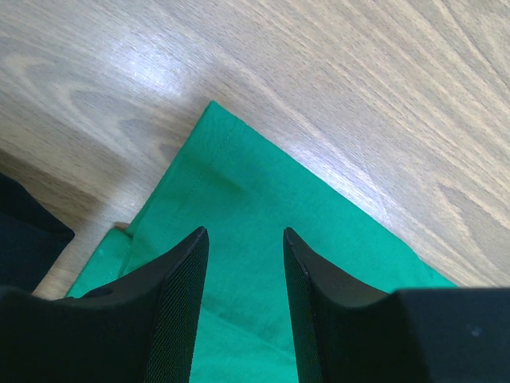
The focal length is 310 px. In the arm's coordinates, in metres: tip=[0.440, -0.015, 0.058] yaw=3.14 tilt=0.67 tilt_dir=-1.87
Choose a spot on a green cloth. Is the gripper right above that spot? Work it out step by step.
Green cloth: at (231, 183)
Going straight down, the gripper lands at: (232, 212)
Gap right in the picture ~ 0.000 m
Gap up in the picture ~ 0.018 m
Picture right, in the arm's axes = (cos(yaw), sin(yaw)) = (cos(3.14), sin(3.14)) = (-1.000, 0.002)
Picture up, in the arm's axes = (-sin(yaw), cos(yaw)) = (-0.002, -1.000)
Move = gap right * picture right + gap up * picture up = 0.000 * (-1.000, 0.002) + 0.018 * (-0.002, -1.000) = (0.000, -0.018) m
Goal = tip + move = (0.440, -0.015) + (0.000, -0.018) = (0.440, -0.033) m
Length of the move = sqrt(0.000**2 + (-0.018)**2) = 0.018 m
Lined up (within 0.02 m)? 0.018 < 0.02, so yes
